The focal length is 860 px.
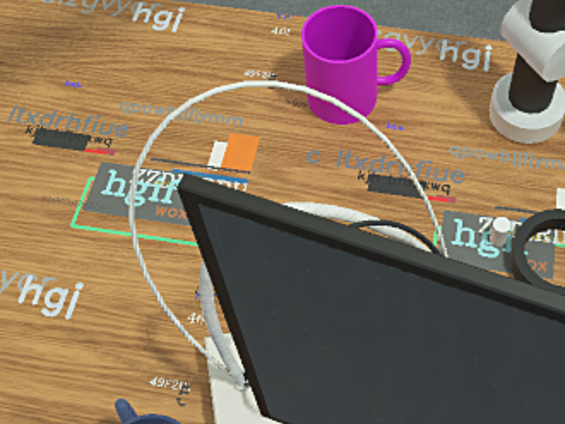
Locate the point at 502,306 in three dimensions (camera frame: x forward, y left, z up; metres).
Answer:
(0.339, -0.088, -0.038)

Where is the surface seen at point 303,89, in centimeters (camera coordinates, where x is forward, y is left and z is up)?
(56.9, -1.4, 8.1)

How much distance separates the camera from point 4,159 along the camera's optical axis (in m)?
0.974

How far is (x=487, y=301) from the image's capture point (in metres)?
0.340

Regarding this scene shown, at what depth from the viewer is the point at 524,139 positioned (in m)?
0.916

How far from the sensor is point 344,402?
538 mm

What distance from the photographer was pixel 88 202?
3.074 feet

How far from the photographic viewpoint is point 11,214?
3.077 ft

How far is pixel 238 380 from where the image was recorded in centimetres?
76.9

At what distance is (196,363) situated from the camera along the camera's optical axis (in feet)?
2.740

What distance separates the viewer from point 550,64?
80.4 cm
